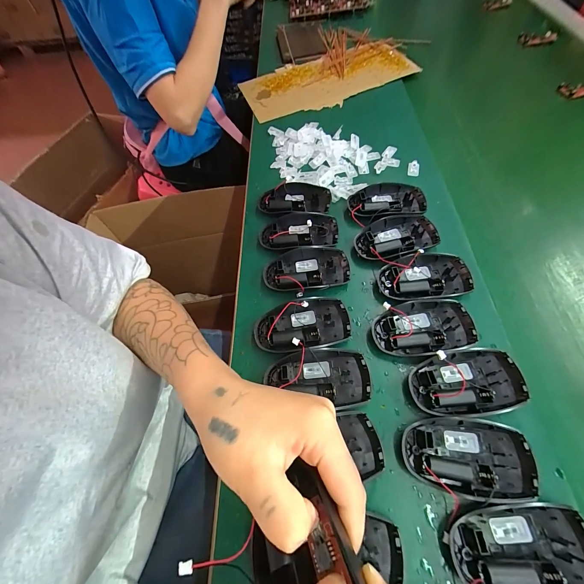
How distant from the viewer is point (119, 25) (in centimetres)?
45.5

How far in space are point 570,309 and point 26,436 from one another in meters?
0.497

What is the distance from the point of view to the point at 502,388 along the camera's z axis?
27.1cm

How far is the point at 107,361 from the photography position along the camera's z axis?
0.222m

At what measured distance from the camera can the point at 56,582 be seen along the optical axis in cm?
17.9

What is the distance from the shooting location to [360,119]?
528 mm

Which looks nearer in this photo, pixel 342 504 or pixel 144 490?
pixel 342 504

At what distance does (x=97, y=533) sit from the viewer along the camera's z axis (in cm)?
22.1

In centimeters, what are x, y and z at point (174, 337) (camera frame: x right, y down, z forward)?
(-10.0, 3.9, 23.9)

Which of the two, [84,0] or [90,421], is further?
[84,0]

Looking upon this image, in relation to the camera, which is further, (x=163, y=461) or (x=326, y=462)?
(x=163, y=461)

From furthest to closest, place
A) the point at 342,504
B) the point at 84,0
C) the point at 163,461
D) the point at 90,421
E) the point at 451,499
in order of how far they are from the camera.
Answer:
1. the point at 84,0
2. the point at 163,461
3. the point at 451,499
4. the point at 90,421
5. the point at 342,504

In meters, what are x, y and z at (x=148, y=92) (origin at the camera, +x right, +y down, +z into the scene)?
(-0.257, -0.356, 0.502)

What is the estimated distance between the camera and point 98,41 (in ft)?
1.603

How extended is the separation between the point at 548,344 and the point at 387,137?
40.6 centimetres

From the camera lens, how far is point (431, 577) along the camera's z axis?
0.215 m

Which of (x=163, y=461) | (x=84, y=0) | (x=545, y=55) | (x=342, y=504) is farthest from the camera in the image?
(x=545, y=55)

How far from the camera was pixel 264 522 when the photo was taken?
0.447ft

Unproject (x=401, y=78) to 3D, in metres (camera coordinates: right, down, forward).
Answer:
(0.223, -0.434, 0.573)

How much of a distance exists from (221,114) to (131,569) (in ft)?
2.868

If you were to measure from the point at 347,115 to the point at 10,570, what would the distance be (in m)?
0.672

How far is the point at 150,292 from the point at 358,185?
32.1cm

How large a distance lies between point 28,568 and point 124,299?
0.639 feet
